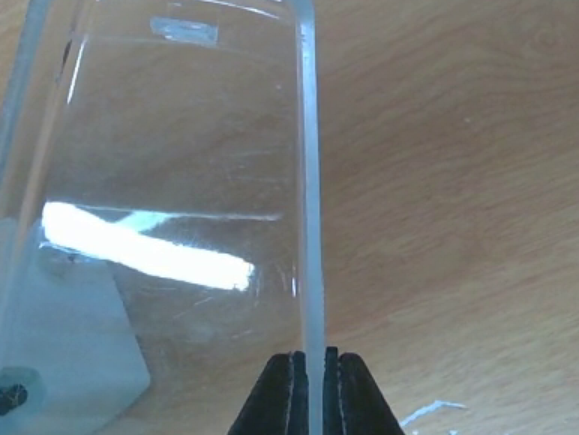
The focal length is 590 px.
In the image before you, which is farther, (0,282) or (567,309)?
(0,282)

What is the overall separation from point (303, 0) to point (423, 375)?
0.645 ft

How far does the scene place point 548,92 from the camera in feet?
0.847

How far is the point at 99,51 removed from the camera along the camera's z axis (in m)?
0.357

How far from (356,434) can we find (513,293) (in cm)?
20.9

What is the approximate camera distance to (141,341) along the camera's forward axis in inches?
12.61

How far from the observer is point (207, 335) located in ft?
1.012

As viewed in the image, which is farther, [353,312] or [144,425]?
[144,425]

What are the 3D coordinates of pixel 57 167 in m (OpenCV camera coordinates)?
(-0.138, -0.030, 0.355)

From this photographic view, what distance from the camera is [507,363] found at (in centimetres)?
25.5

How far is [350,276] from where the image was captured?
0.932 ft

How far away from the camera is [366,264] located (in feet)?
0.925

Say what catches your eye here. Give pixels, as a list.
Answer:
- clear bin (312, 197)

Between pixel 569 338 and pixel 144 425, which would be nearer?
pixel 569 338

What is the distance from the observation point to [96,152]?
34.8cm

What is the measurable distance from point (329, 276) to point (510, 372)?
0.091m

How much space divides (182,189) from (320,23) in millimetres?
116

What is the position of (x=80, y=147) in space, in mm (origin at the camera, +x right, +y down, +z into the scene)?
(-124, -42, 353)
